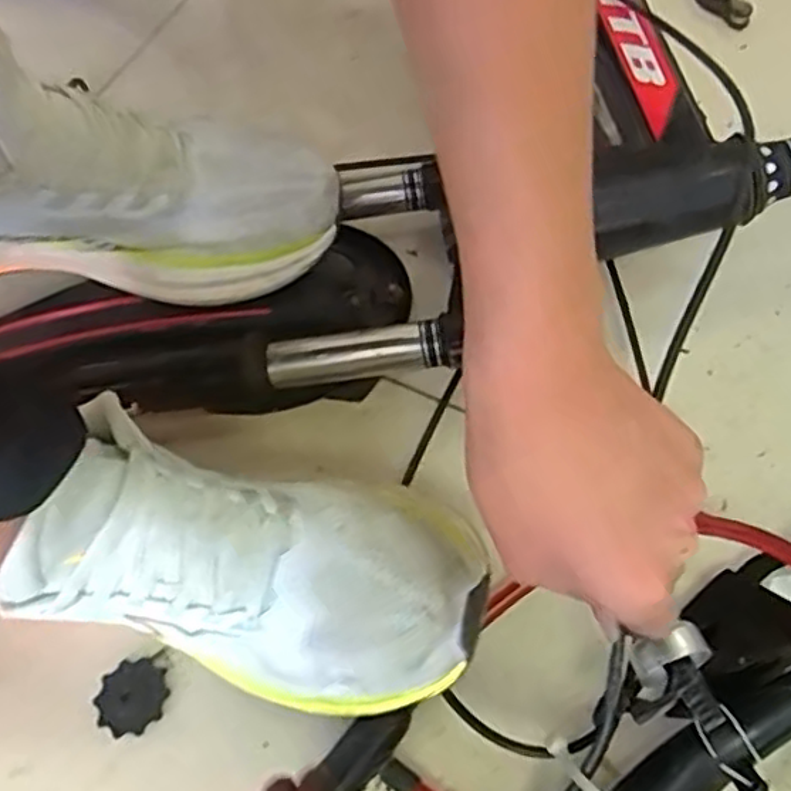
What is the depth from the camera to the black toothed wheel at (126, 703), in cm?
39.2
